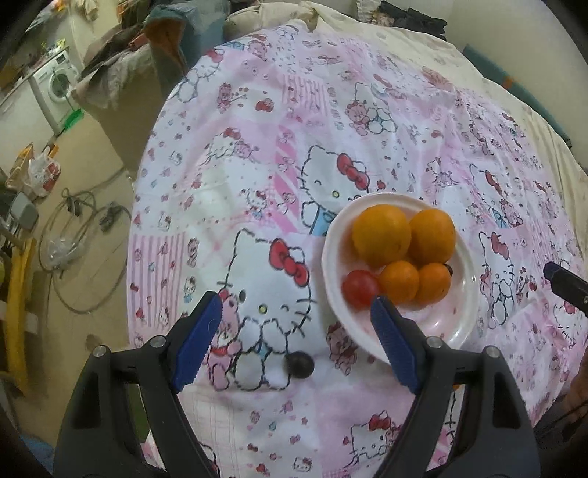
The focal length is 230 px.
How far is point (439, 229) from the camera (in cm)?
20.2
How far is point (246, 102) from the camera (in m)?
0.287
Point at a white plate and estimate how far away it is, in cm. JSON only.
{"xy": [450, 319], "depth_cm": 19.6}
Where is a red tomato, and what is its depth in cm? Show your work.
Location: (360, 286)
Opposite edges: (348, 304), (371, 273)
Apparent size = sqrt((371 - 348)**2 + (304 - 273)**2) = 39 px
Actual size ~ 3.4 cm
Distance from the camera = focal length * actual size / apparent size = 230 * 3.4 / 39 = 20.1 cm
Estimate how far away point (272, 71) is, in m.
0.321
